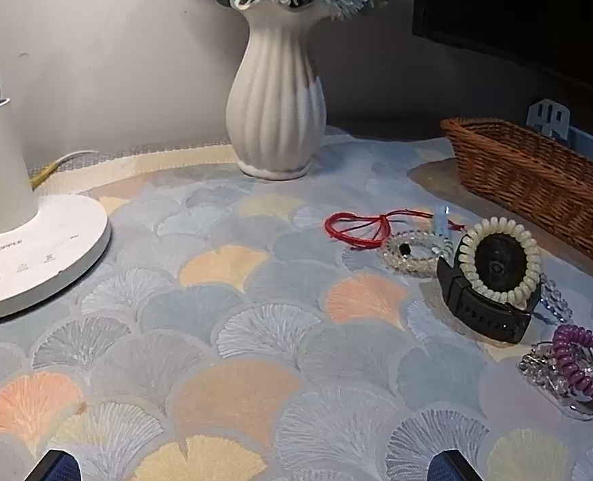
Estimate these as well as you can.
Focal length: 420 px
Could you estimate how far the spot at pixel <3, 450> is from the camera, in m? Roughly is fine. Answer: Roughly 0.13m.
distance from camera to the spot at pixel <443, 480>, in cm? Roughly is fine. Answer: Roughly 9cm.
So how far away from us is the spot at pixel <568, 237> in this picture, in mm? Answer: Roughly 343mm.
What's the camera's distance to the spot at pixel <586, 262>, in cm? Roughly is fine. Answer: Roughly 32cm.
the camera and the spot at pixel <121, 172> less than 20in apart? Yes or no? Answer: Yes.
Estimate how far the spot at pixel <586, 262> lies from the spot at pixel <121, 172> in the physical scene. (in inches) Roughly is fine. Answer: Roughly 18in.
